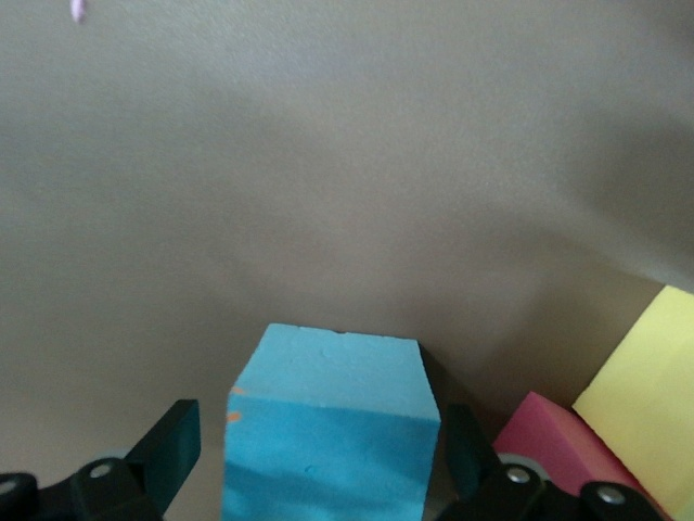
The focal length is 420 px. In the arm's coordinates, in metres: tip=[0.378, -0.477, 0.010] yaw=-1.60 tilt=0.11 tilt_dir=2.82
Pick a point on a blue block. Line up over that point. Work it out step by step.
Blue block: at (325, 434)
Where the gripper would land: (324, 424)
Offset right in the picture: about 0.004 m
Offset up in the picture: about 0.021 m (as if seen from straight overhead; perspective puts the point's pixel below the landing spot)
Picture right, in the arm's axes = (cos(yaw), sin(yaw)) = (cos(-1.60), sin(-1.60)) = (-0.029, -1.000)
Picture up, in the arm's axes = (-sin(yaw), cos(yaw)) = (1.000, -0.029)
Move = offset right * picture right + offset up * picture up = 0.004 * (-0.029, -1.000) + 0.021 * (1.000, -0.029) = (0.021, -0.005) m
Target = tip + move = (0.378, -0.477) + (0.021, -0.005) = (0.399, -0.482) m
Length of the move = sqrt(0.021^2 + (-0.005)^2) = 0.022 m
Already lined up (within 0.02 m)? 0.022 >= 0.02, so no
